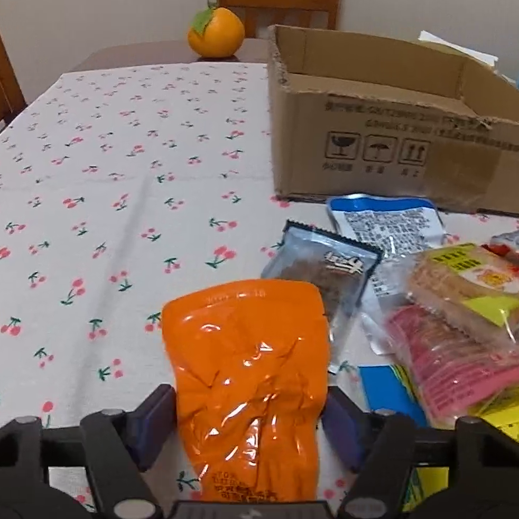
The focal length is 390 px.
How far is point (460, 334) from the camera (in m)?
0.14
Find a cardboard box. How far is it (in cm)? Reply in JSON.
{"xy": [379, 116], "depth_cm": 20.0}
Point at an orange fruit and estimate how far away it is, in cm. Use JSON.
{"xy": [223, 35], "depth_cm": 44.0}
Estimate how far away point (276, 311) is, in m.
0.15
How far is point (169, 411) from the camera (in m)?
0.13
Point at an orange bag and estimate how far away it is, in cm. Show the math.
Pixel: (247, 347)
Opposite edges: (177, 393), (326, 388)
Size in pixels = √((326 - 177)² + (393 - 388)²) = 149 px
Physical size ≈ 5.5 cm
Depth = focal length × physical size / size in pixels = 390 × 5.5 / 149 = 14.4 cm
